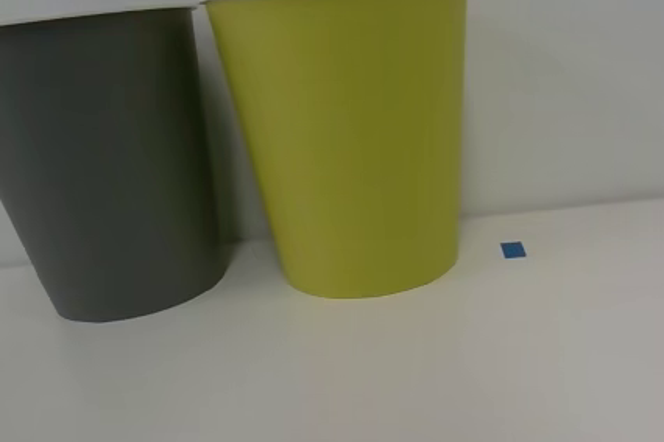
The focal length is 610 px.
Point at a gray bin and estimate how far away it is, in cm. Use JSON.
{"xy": [105, 162], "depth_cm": 44.7}
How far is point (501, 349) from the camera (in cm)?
39.6
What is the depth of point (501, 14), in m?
0.559
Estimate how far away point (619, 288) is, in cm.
45.6
